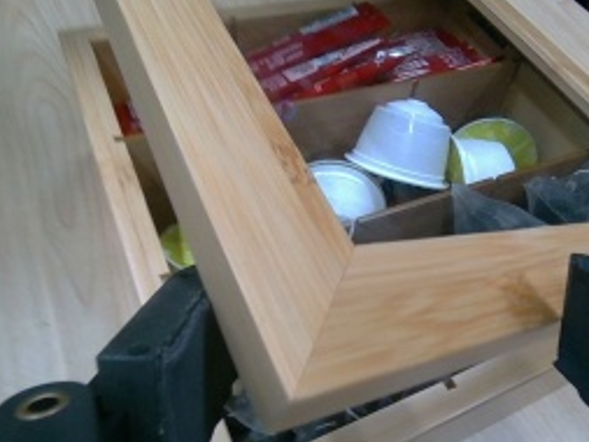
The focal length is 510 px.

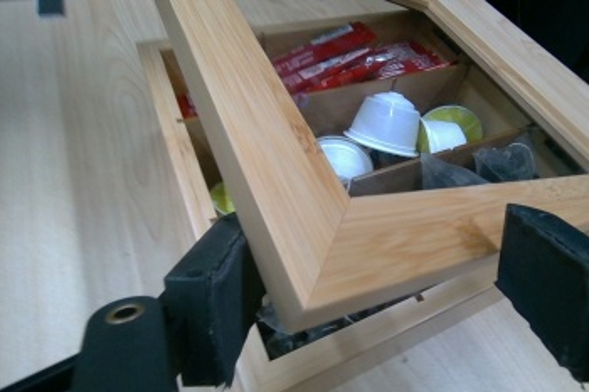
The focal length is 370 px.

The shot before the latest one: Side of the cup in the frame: right.
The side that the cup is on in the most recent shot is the right.
